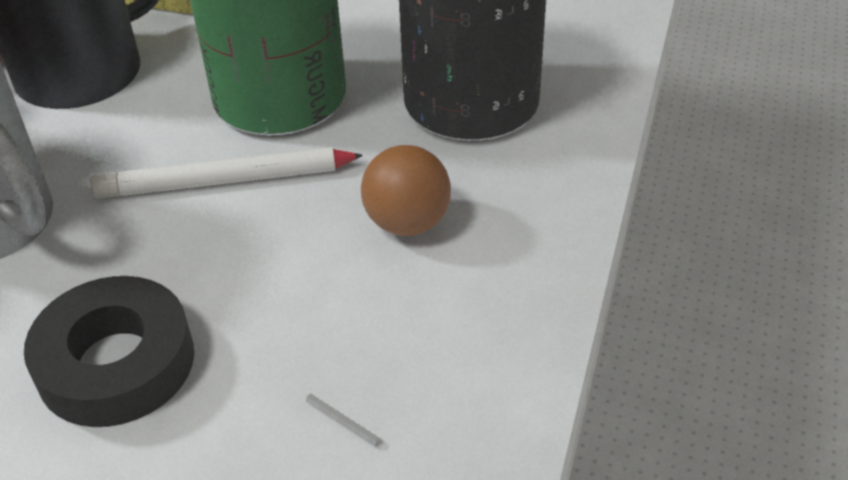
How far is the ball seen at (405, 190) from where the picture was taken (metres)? 0.47m
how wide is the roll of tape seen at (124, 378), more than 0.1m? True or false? false
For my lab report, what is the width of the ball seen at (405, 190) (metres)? 0.04m
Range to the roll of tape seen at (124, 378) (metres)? 0.42m
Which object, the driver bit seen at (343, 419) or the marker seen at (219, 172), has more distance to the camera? the marker
